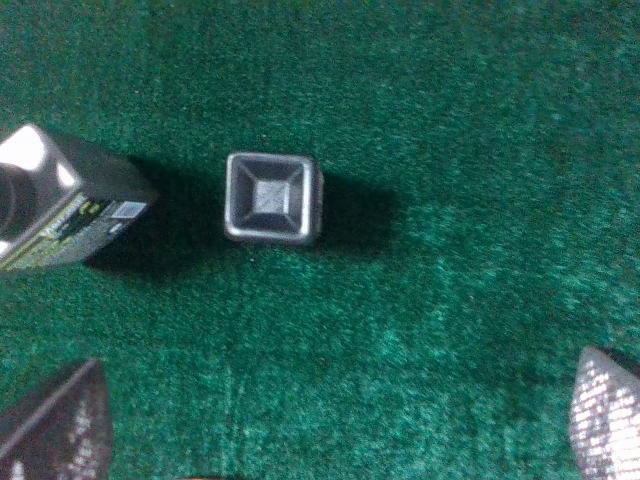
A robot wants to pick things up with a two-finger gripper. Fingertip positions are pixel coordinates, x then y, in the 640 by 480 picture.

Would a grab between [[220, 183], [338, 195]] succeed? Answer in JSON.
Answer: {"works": true}

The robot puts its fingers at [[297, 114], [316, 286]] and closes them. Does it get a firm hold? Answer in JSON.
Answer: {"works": true}

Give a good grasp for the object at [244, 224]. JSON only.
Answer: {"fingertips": [[213, 198], [342, 205]]}

